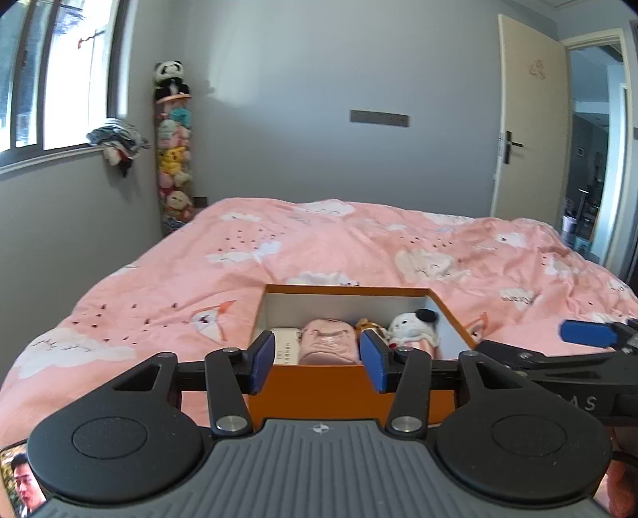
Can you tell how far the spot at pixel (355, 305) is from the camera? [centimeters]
51.3 centimeters.
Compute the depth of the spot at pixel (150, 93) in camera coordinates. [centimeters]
163.3 centimeters.
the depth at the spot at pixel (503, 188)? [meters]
1.890 meters.
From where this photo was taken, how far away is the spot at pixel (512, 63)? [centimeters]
149.5 centimeters.
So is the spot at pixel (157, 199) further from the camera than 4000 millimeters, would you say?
No.
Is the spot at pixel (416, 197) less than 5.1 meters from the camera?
Yes.
